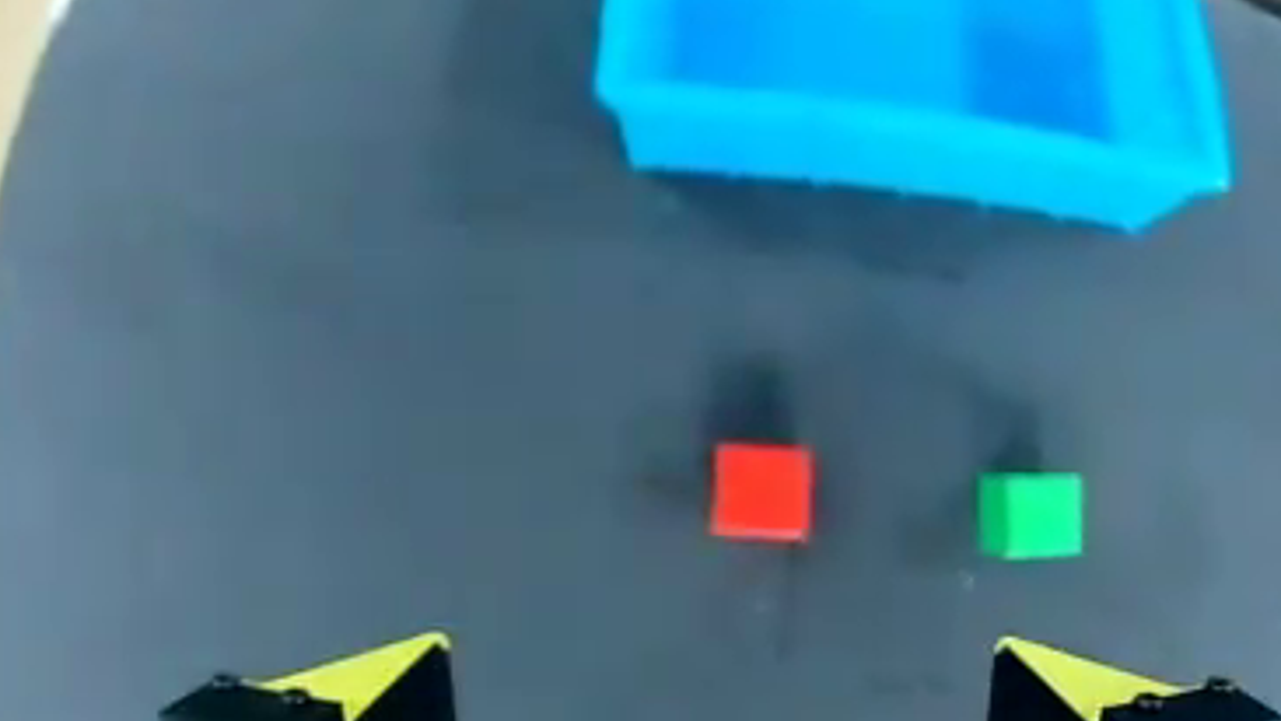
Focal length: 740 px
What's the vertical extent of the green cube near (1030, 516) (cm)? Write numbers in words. Three centimetres.
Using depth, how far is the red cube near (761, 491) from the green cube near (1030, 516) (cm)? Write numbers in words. Ten centimetres.
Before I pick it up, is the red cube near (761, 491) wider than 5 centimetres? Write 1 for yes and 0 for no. 0
